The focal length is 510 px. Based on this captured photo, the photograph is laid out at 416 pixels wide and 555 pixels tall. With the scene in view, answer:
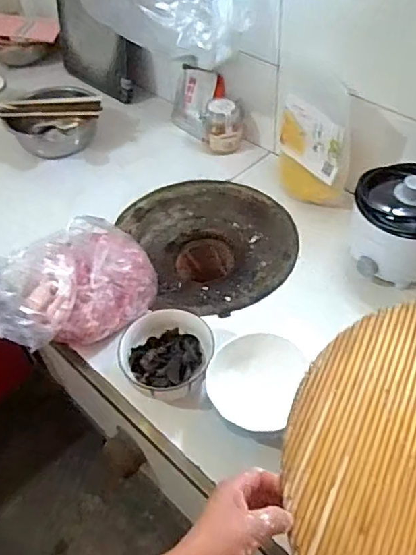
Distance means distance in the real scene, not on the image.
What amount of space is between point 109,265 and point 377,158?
1.615 feet

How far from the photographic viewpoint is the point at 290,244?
930 millimetres

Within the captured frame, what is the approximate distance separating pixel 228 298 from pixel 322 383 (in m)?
0.35

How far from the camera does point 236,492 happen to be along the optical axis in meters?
0.49

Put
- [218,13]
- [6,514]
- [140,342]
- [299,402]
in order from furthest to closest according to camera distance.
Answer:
[6,514]
[218,13]
[140,342]
[299,402]

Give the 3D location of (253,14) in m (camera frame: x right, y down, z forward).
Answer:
(0.085, -0.491, 0.916)

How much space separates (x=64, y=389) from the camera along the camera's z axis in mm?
1458

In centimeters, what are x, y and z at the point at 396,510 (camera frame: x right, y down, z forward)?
(17.8, 21.7, 49.3)

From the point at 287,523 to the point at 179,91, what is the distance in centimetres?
95.3

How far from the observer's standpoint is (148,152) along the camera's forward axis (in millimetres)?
1148

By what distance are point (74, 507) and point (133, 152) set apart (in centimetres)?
91.1

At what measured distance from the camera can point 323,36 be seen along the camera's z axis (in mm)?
860

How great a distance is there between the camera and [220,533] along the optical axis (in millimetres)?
449

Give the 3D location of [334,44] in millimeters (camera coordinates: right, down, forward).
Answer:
(222, -408, 856)

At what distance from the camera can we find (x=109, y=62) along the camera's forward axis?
4.014 feet

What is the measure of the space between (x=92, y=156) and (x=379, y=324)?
775mm

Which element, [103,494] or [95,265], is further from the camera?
[103,494]

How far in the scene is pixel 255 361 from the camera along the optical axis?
701 millimetres

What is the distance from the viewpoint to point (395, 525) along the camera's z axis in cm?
48.5

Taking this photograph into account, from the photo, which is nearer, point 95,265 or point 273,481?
point 273,481

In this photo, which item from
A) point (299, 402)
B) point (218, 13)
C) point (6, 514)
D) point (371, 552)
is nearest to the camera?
point (371, 552)

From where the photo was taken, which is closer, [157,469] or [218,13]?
[218,13]

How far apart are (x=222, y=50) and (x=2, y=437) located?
1147 mm
